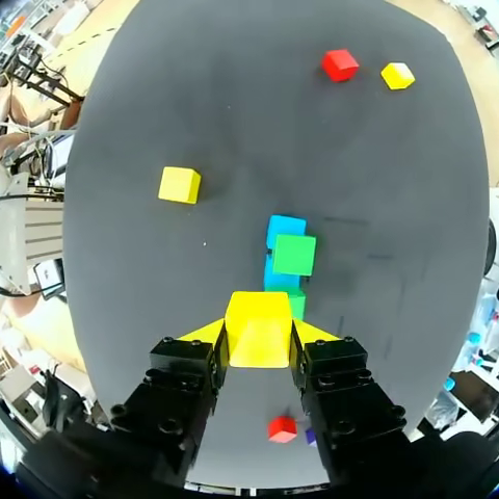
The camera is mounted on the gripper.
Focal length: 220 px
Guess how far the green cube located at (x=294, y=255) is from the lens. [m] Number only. 0.17
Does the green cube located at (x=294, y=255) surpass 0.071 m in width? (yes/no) no
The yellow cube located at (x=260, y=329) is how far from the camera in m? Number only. 0.09
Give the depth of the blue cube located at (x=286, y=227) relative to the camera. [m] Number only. 0.19
